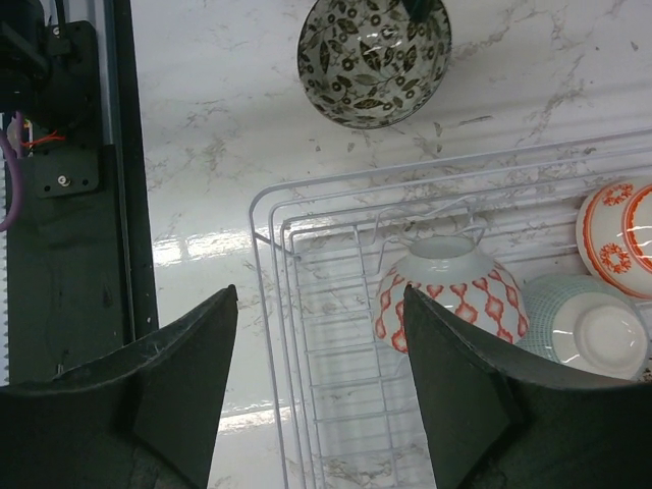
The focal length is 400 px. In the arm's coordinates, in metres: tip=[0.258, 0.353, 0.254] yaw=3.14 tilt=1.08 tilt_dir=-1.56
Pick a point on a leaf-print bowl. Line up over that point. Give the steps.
Leaf-print bowl: at (372, 65)
Spot straight below the gripper: (327, 319)
Gap right in the image ≈ 0.043 m
Gap up in the image ≈ 0.217 m
Image right, in the arm's axes = (cos(yaw), sin(yaw)) = (cos(3.14), sin(3.14)) = (-1.000, 0.002)
Image up, in the arm's axes = (-sin(yaw), cos(yaw)) = (-0.002, -1.000)
Move = gap right × image right + gap up × image up = 0.043 × (-1.000, 0.002) + 0.217 × (-0.002, -1.000) = (-0.043, -0.217) m
New position = tip + move = (0.258, 0.353) + (-0.043, -0.217) = (0.215, 0.136) m
Distance to move = √((-0.043)² + (-0.217)²) = 0.221 m
Lined up before the move (within 0.02 m)? 0.221 ≥ 0.02, so no
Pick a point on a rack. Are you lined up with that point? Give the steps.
Rack: at (329, 233)
Spot straight below the gripper: (327, 319)
Gap right in the image ≈ 0.003 m
Gap up in the image ≈ 0.083 m
Image right, in the arm's axes = (cos(yaw), sin(yaw)) = (cos(3.14), sin(3.14)) = (-1.000, 0.002)
Image up, in the arm's axes = (-sin(yaw), cos(yaw)) = (-0.002, -1.000)
Move = gap right × image right + gap up × image up = 0.003 × (-1.000, 0.002) + 0.083 × (-0.002, -1.000) = (-0.003, -0.083) m
New position = tip + move = (0.258, 0.353) + (-0.003, -0.083) = (0.255, 0.270) m
Distance to move = √((-0.003)² + (-0.083)²) = 0.083 m
Lined up (within 0.02 m)? 0.083 ≥ 0.02, so no
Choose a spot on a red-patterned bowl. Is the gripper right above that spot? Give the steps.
Red-patterned bowl: at (614, 219)
Spot straight below the gripper: (327, 319)
Gap right in the image ≈ 0.243 m
Gap up in the image ≈ 0.078 m
Image right, in the arm's axes = (cos(yaw), sin(yaw)) = (cos(3.14), sin(3.14)) = (-1.000, 0.002)
Image up, in the arm's axes = (-sin(yaw), cos(yaw)) = (-0.002, -1.000)
Move = gap right × image right + gap up × image up = 0.243 × (-1.000, 0.002) + 0.078 × (-0.002, -1.000) = (-0.243, -0.078) m
New position = tip + move = (0.258, 0.353) + (-0.243, -0.078) = (0.015, 0.275) m
Distance to move = √((-0.243)² + (-0.078)²) = 0.255 m
Lined up (within 0.02 m)? 0.255 ≥ 0.02, so no
